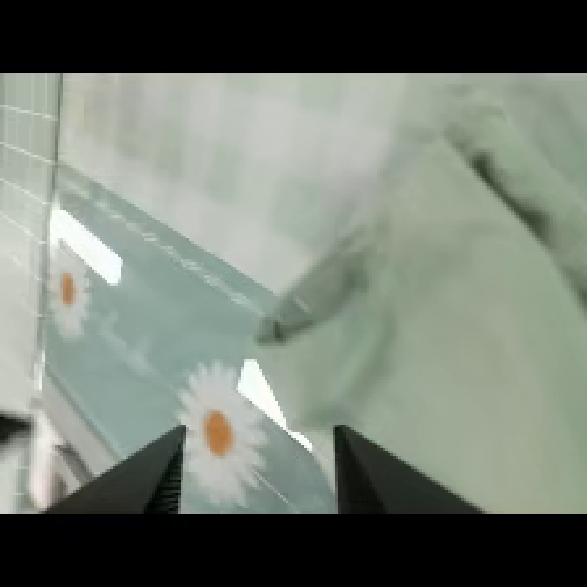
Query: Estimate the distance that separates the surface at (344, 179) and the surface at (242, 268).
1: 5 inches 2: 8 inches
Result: 1
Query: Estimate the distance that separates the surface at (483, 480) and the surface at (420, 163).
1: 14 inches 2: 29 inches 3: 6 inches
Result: 3
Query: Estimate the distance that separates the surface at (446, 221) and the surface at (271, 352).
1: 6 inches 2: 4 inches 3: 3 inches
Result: 1
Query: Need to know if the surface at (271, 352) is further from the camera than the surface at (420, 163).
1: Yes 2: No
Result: 1
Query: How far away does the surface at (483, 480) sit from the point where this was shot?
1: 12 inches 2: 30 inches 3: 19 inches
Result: 1
